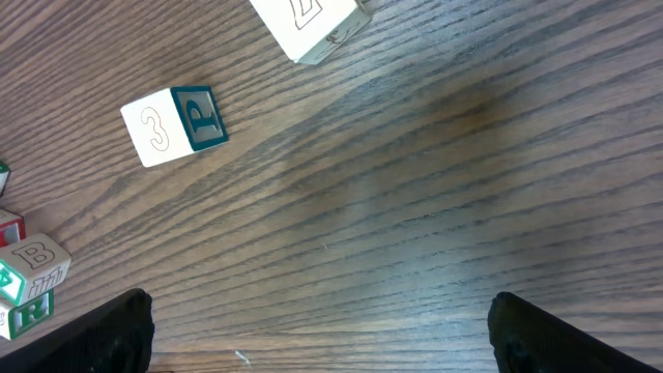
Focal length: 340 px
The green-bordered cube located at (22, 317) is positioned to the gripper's left.
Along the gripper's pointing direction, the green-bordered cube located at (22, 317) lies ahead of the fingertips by 10.5 centimetres.
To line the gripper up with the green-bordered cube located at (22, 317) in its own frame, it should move 22.0 centimetres to the left and 11.4 centimetres down.
